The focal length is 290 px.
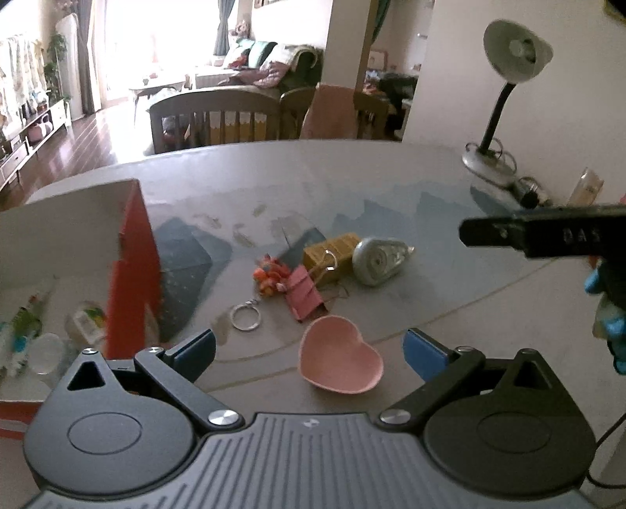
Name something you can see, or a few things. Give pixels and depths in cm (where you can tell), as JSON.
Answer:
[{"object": "key ring", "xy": [245, 317]}, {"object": "pink clip", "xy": [304, 298], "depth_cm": 28.0}, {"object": "pink heart-shaped dish", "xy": [339, 362], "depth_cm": 24.0}, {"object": "orange trinket", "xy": [268, 276], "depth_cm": 30.2}, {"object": "red-and-white cardboard box", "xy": [133, 270], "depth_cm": 19.9}, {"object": "yellow box", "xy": [331, 255], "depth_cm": 30.7}]

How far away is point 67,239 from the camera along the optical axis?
243 mm

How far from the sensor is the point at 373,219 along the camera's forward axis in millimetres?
420

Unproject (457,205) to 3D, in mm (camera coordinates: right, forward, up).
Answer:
(277, 496, 106)

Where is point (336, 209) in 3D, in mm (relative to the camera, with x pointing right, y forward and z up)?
(38, 427, 78)

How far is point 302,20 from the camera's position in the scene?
1.890 meters

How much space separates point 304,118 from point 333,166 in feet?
2.042

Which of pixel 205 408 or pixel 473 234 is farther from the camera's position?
pixel 473 234

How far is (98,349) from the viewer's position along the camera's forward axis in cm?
17.6

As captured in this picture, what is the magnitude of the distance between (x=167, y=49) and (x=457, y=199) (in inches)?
191.69

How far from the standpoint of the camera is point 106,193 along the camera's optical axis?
0.766 feet

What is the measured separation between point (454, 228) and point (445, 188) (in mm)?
147

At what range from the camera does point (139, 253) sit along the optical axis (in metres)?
0.223

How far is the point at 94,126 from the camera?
9.214 feet

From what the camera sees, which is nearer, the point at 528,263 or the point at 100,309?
the point at 100,309

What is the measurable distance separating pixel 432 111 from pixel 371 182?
33.36 inches

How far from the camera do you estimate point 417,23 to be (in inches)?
123.36
